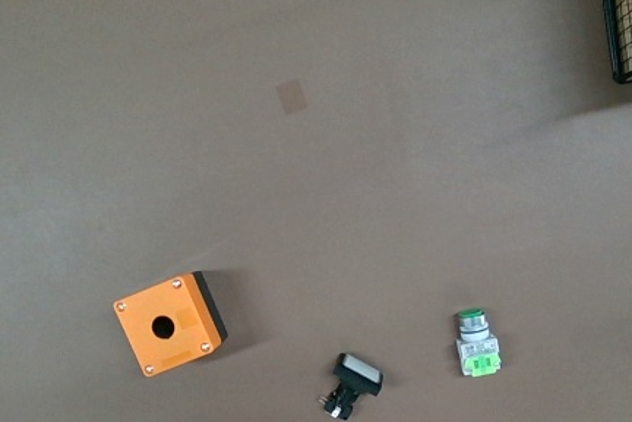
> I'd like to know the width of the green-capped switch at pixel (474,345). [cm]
3.9
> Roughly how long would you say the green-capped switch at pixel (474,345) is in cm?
6.6
